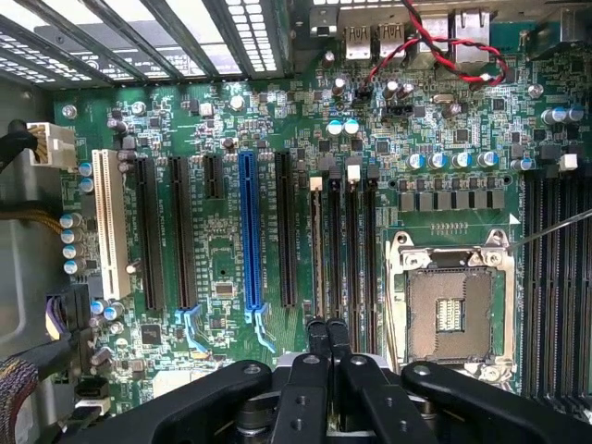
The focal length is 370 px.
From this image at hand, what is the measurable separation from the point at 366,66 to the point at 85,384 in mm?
255

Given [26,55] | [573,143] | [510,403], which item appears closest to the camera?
[510,403]

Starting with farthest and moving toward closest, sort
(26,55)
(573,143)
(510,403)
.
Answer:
(573,143), (26,55), (510,403)

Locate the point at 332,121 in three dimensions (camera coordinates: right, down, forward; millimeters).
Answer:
(21, -58, 202)

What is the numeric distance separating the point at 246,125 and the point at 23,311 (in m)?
0.16

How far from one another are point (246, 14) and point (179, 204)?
0.11 meters

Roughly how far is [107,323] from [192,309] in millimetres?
58

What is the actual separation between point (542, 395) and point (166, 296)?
234 mm

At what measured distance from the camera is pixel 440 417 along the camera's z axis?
9.6cm

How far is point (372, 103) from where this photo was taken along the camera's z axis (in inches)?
8.22

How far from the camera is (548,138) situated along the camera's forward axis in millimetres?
208

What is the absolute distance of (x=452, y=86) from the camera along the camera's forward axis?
207mm

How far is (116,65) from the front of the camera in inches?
7.25

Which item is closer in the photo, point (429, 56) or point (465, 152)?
point (429, 56)

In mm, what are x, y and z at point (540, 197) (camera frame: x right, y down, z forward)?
(142, -17, 209)

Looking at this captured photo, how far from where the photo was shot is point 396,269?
214mm

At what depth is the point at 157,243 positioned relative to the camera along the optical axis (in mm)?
217

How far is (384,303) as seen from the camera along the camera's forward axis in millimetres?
217

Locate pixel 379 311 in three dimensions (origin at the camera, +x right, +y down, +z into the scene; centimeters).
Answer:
(5.0, 5.1, 21.8)

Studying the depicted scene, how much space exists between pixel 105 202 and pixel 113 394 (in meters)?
0.12

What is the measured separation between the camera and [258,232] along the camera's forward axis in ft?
0.70

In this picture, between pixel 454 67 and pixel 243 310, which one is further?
pixel 243 310

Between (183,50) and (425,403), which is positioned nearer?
(425,403)
